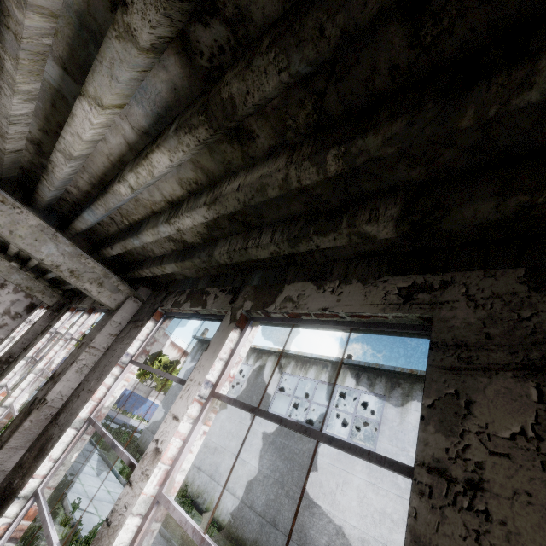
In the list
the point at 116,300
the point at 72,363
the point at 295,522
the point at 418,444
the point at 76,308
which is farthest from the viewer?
the point at 295,522

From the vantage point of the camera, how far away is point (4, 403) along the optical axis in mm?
5500

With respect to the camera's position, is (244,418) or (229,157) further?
(244,418)

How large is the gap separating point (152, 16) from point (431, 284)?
6.89 feet

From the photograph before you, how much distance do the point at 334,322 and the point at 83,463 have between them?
13835 millimetres

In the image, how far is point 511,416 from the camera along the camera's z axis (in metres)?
1.14

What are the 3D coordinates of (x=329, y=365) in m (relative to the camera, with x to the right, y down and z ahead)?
(2.80, 4.57, 13.49)

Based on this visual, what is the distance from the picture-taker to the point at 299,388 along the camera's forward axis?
949 inches

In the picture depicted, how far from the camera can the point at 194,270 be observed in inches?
149

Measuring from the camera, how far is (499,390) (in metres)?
1.22

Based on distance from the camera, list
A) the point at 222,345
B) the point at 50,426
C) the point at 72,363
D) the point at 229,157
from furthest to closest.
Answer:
1. the point at 72,363
2. the point at 50,426
3. the point at 222,345
4. the point at 229,157

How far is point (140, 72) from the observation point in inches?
65.2

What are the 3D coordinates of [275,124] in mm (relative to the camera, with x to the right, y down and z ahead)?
(13, -887, 1636)

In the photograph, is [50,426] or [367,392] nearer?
[50,426]

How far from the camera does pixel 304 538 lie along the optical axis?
949cm

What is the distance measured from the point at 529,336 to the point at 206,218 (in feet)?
7.38

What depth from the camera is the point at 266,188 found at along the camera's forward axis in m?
1.83

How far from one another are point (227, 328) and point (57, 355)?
567 cm

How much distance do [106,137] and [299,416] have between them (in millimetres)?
32307

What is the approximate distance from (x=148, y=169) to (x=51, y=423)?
145 inches

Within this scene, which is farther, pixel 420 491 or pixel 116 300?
pixel 116 300

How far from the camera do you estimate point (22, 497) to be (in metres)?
2.93

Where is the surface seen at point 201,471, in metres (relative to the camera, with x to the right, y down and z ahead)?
(-3.56, 9.92, 13.66)
